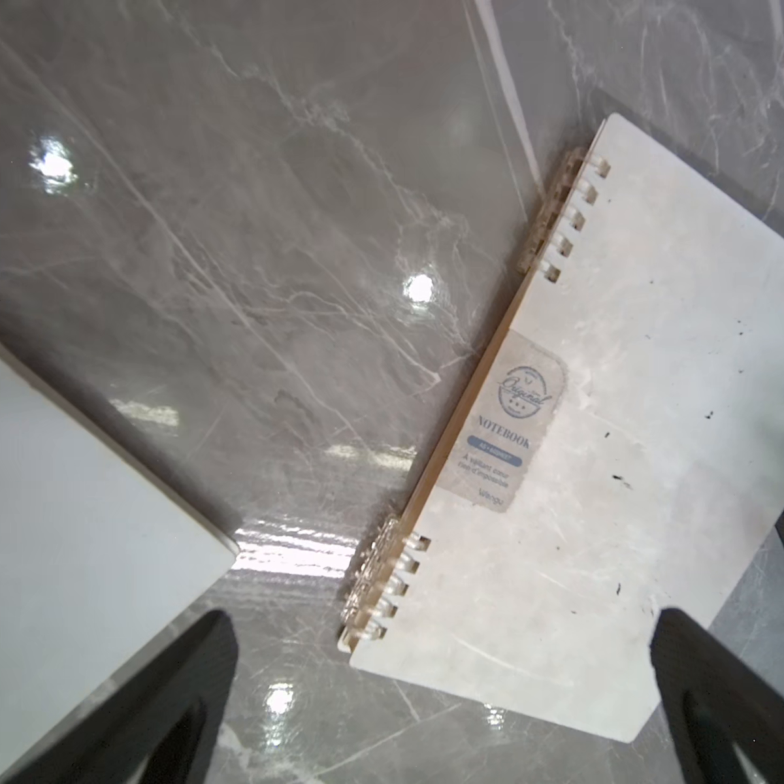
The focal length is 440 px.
What length does the small frosted notebook @ (658,387) have? (in inches)
Answer:
9.0 inches
How much distance separates the camera from the small frosted notebook @ (658,387)? (in inches)
Answer:
7.0 inches
